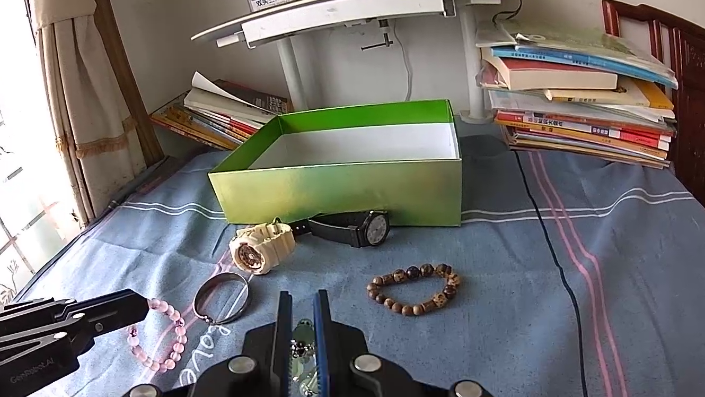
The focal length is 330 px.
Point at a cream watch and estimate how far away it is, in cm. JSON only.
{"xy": [260, 247], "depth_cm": 29.1}
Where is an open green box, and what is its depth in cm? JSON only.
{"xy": [336, 191], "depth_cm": 31.9}
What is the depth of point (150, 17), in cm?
59.4
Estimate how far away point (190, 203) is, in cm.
46.7
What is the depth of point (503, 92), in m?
0.35
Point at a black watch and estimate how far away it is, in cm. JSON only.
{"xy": [355, 230], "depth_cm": 29.5}
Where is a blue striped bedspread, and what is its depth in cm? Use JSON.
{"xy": [495, 377], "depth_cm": 16.5}
